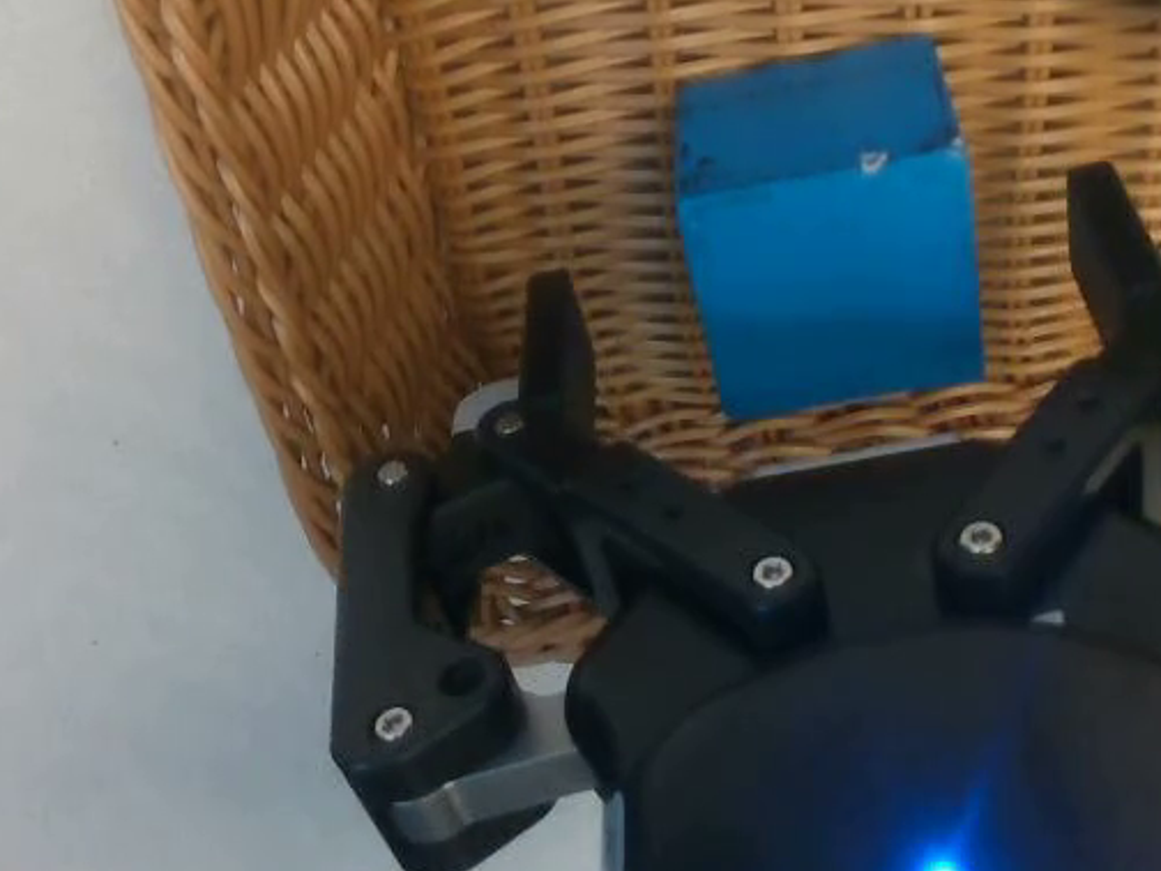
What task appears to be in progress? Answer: The gripper appears to be either about to pick up a blue block in a wicker basket or to have just released it there.
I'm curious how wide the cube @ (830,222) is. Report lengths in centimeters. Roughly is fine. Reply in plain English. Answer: For the cube @ (830,222), the width is 5 cm.
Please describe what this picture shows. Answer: The picture shows a black robotic gripper with open fingers above a brown wicker basket that holds a blue block, with a pale surface visible to the left.
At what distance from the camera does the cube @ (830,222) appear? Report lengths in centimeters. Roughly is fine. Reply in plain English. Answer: Along the camera's viewing axis, the cube @ (830,222) is 23 cm out.
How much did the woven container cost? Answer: The price of the woven container cannot be determined from the photo.
